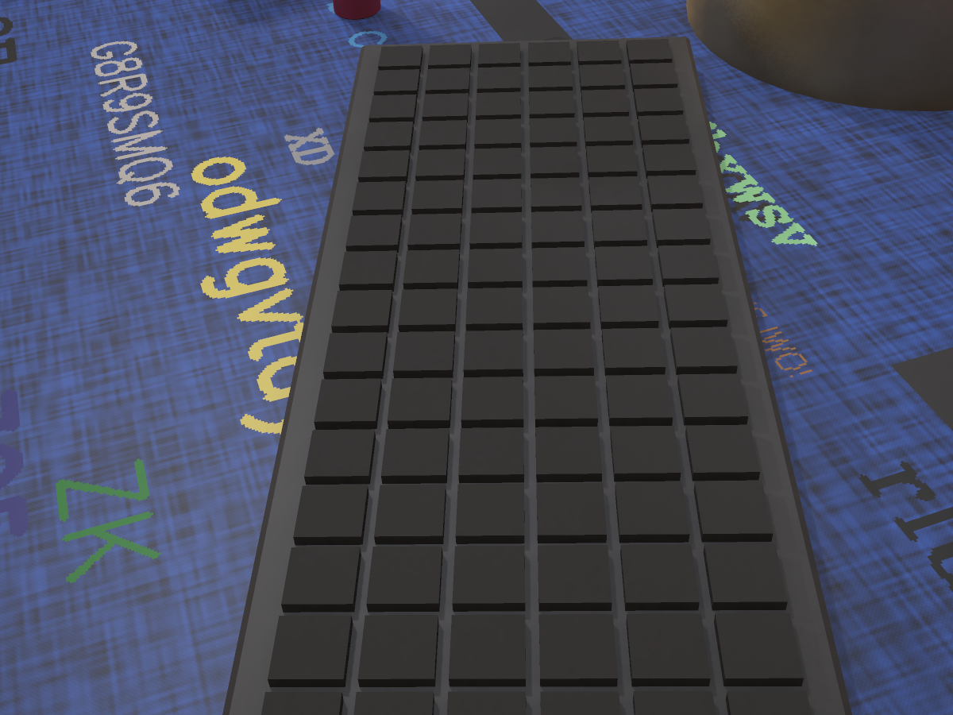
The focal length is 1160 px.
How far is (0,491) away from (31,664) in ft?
0.194

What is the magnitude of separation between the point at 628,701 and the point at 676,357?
0.342 feet

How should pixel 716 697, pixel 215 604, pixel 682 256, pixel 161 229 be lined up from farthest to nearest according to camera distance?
pixel 161 229 > pixel 682 256 > pixel 215 604 > pixel 716 697

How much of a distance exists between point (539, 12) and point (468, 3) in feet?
0.109

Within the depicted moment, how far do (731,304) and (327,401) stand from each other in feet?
0.389

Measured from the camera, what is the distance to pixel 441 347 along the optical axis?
319 millimetres

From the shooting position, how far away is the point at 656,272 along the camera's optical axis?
0.345m

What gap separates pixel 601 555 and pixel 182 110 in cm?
27.9

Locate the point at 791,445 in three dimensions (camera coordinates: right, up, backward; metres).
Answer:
(0.084, -0.023, -0.310)

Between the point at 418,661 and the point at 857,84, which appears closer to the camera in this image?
the point at 418,661

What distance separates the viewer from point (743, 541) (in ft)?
0.881

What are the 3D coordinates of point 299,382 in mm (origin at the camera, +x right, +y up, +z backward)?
(-48, -7, -316)

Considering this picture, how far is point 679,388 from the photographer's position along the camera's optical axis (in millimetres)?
305

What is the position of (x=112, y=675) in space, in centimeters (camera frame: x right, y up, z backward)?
(-8.3, -7.3, -26.5)

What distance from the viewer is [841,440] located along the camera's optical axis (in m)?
0.310

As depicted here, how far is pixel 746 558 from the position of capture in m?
0.261

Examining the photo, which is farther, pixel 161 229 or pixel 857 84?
pixel 857 84

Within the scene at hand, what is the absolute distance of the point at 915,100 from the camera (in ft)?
1.412

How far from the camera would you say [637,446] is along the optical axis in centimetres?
28.8

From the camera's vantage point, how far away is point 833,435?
31.2 cm

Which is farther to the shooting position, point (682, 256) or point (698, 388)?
point (682, 256)

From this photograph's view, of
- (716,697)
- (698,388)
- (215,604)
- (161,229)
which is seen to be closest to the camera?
(716,697)

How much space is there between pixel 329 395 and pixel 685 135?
16.5cm
